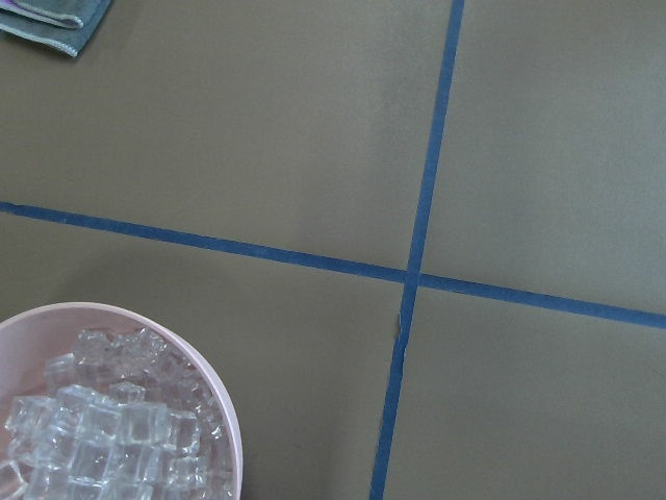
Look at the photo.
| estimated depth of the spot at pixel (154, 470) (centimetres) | 31.1 |
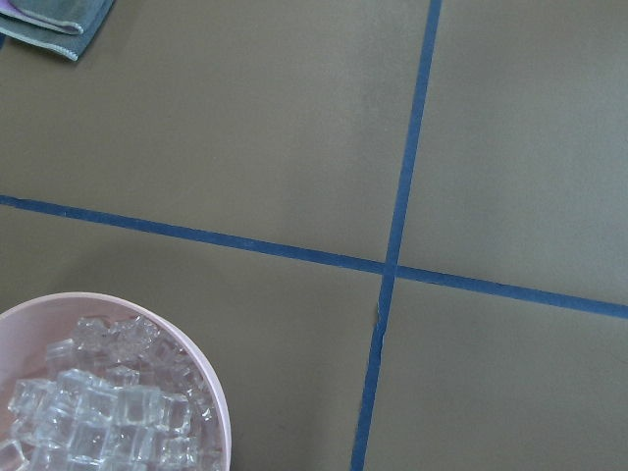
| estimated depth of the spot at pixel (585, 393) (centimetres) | 34.9 |
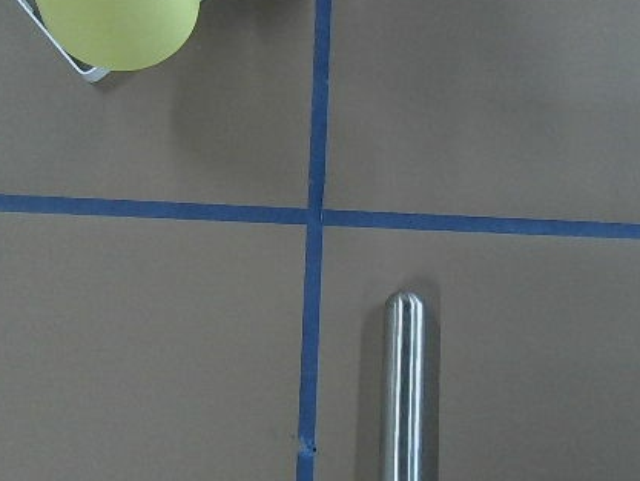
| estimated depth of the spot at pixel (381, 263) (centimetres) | 42.7 |
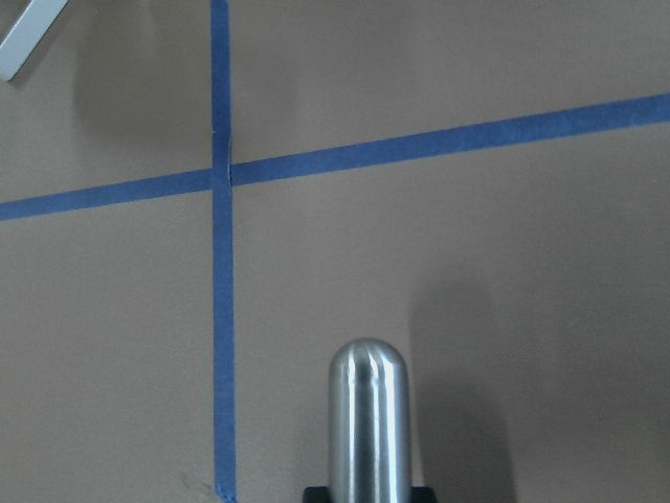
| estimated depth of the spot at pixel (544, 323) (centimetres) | 16.5 |
